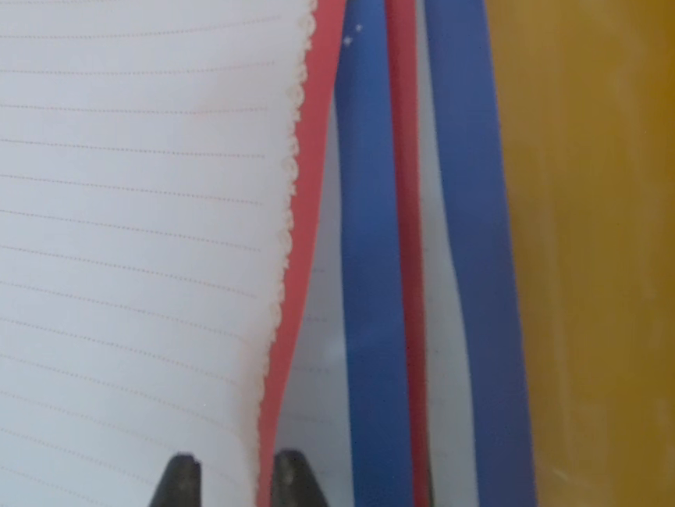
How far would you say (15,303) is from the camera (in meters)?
0.116

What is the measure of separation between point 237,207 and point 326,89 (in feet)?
0.096

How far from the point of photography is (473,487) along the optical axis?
4.36 inches

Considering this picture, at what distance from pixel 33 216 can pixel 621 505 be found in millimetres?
130

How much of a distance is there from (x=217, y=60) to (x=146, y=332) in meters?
0.058

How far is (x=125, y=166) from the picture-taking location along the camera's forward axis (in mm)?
112

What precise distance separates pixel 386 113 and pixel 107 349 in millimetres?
78

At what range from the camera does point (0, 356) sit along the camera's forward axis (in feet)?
0.383

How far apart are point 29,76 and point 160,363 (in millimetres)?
73

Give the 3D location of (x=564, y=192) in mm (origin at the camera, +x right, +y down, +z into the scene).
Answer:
(40, -11, 108)

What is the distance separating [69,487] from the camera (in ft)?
0.385

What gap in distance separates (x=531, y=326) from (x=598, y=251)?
0.056 ft

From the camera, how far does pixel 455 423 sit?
0.362ft

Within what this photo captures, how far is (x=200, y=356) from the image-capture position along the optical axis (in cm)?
11.3

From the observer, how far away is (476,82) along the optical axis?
0.107 m

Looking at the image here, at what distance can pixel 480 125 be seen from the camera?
10.7cm

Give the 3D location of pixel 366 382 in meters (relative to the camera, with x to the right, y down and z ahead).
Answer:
(0.004, 0.023, 0.112)

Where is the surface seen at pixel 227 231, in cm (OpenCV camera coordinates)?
(-2.4, -0.4, 11.0)
